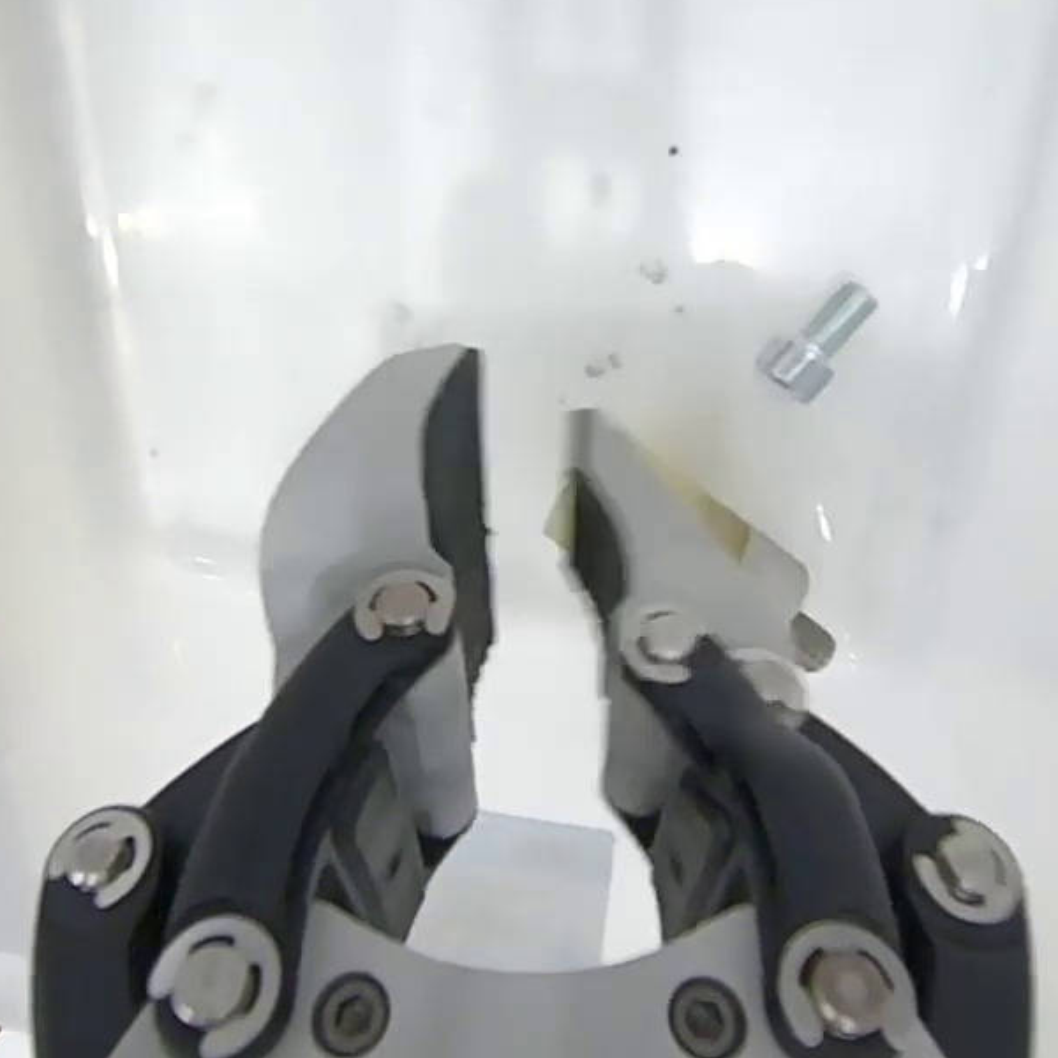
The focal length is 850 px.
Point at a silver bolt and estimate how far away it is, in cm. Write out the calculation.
Location: (813, 342)
Endpoints: (776, 387), (875, 299)
Size in pixels = √((875 - 776)² + (387 - 299)²) = 132 px
True size ≈ 2.3 cm
Distance = focal length · true size / size in pixels = 850 · 2.3 / 132 = 14.8 cm
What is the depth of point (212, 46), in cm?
15.6
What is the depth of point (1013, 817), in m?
0.181
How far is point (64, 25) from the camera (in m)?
0.159
